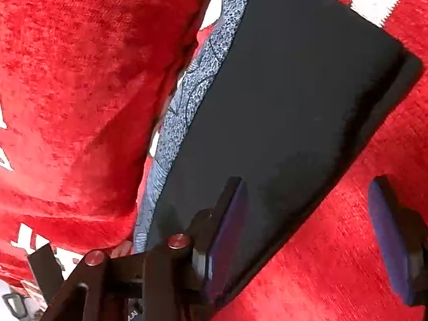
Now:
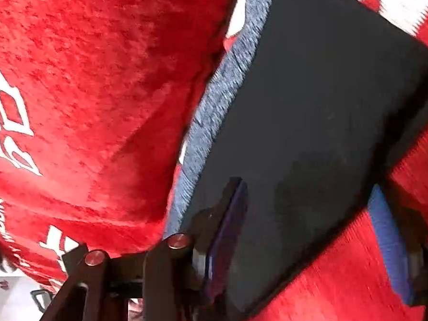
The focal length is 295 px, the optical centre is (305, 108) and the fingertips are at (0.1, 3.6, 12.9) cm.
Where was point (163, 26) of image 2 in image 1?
[141, 17]
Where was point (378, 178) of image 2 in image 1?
[349, 158]
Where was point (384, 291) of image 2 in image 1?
[360, 262]
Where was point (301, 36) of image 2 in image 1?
[276, 29]
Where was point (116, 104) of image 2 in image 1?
[91, 94]
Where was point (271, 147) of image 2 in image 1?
[246, 132]
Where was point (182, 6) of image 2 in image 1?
out of view
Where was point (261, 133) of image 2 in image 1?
[236, 120]
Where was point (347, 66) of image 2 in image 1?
[320, 56]
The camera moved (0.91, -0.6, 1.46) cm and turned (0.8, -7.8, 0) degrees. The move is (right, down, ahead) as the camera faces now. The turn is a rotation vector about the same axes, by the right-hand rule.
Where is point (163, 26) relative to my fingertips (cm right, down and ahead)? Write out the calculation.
In image 1: (141, 17)
Lens distortion: too large to triangulate
Estimated depth ≈ 22.7 cm
Right of the camera ≈ -12.3 cm
Down from the camera ≈ -7.1 cm
From the fingertips = (right, down, depth) - fingertips = (-12.3, -7.1, 22.7) - (0.1, 3.6, 12.9) = (-12.4, -10.7, 9.8) cm
Would closing now pinch that exact spot? no
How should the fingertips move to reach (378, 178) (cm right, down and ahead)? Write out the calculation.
In image 1: (349, 158)
Lens distortion: too large to triangulate
Estimated depth ≈ 12.7 cm
Right of the camera ≈ 3.3 cm
Down from the camera ≈ 3.1 cm
From the fingertips = (right, down, depth) - fingertips = (3.3, 3.1, 12.7) - (0.1, 3.6, 12.9) = (3.2, -0.5, -0.2) cm
Would closing now pinch that exact spot? maybe
